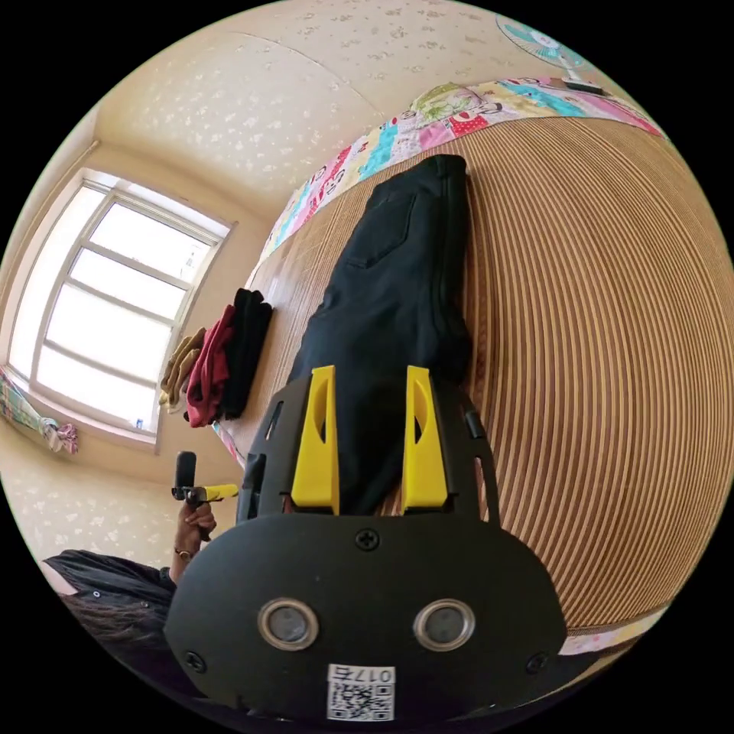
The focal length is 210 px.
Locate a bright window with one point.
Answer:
[115,305]

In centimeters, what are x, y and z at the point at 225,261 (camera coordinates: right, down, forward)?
(-108.3, -86.8, 128.3)

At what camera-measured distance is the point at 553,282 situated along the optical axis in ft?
0.458

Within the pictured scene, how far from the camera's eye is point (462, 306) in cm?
19.8

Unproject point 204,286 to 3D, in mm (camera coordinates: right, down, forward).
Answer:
(-1185, -644, 1205)

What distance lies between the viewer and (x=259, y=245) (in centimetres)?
144.3

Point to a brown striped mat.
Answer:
(612, 367)

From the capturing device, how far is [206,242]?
4.207 ft

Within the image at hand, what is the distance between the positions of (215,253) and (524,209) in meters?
1.847

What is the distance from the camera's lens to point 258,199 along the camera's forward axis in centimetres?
123.8

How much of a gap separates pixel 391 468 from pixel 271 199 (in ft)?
6.501

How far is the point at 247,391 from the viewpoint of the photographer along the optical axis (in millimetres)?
518

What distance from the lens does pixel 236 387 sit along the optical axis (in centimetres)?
49.8

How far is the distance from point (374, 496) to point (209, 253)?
204.3 centimetres

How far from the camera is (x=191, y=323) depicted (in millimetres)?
1178
